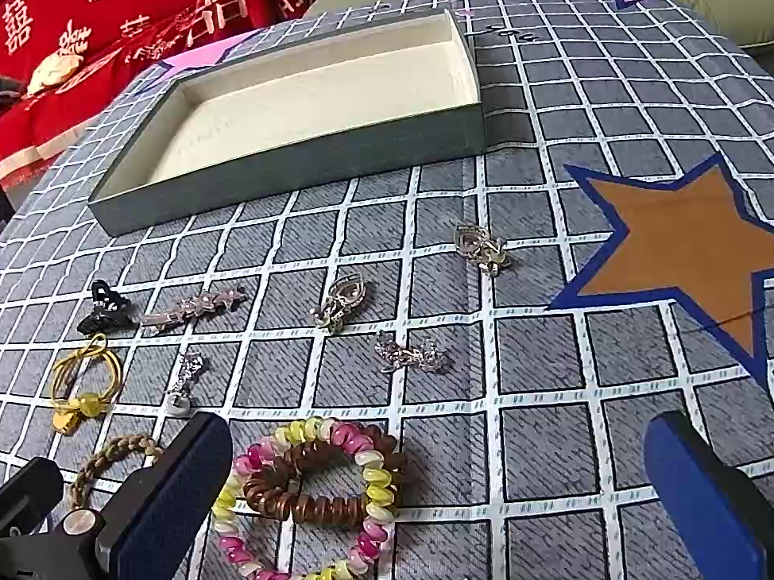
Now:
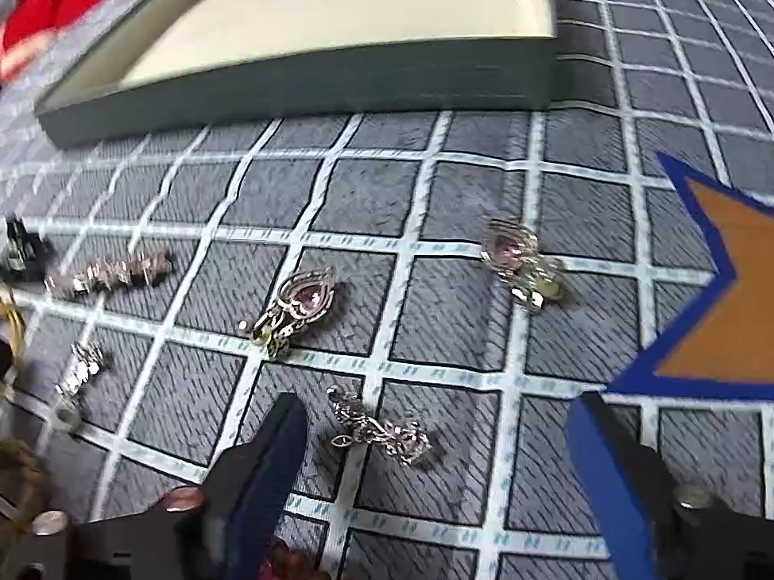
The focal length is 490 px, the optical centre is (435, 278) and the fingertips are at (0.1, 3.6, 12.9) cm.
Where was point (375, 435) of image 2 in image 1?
[408, 361]
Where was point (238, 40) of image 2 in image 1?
[245, 135]
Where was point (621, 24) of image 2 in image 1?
[534, 78]
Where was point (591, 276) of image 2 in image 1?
[528, 248]
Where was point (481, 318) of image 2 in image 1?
[462, 284]
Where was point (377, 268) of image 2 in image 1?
[390, 269]
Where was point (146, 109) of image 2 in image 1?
[186, 195]
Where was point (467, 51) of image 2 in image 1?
[421, 123]
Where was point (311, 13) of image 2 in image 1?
[296, 108]
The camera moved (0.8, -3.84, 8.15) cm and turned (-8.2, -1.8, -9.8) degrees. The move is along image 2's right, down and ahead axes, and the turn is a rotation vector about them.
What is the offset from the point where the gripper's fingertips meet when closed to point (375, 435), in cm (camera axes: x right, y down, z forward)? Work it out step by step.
Match in image 1: (408, 361)
Lens distortion: small
Corrected for the turn = (408, 361) rotated by (8.2, 1.8, 9.8) degrees = (416, 286)
Disparity in y = 286 - 435 = -149 px
Pixels from centre = 286 - 278 = 8 px
Depth = (focal length × move down - pixels from centre × move ahead) / disparity = (490 × (-3.84) - 8 × 8.15) / (-149) = (-1881.6 - 65.2) / (-149) = -1946.8 / (-149) = 13.1 cm
Right of the camera ≈ -1.7 cm
Down from the camera ≈ 4.4 cm
From the fingertips = (right, down, depth) - fingertips = (-1.7, 4.4, 13.1) - (0.1, 3.6, 12.9) = (-1.8, 0.8, 0.2) cm
If I closed now, would that point be between the fingertips? yes
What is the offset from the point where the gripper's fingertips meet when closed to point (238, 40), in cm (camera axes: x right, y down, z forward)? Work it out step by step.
Match in image 1: (245, 135)
Lens distortion: too large to triangulate
Depth by eye ≈ 26.6 cm
Right of the camera ≈ -12.5 cm
Down from the camera ≈ -15.1 cm
From the fingertips = (right, down, depth) - fingertips = (-12.5, -15.1, 26.6) - (0.1, 3.6, 12.9) = (-12.6, -18.7, 13.7) cm
If I closed now, would that point be between the fingertips? no
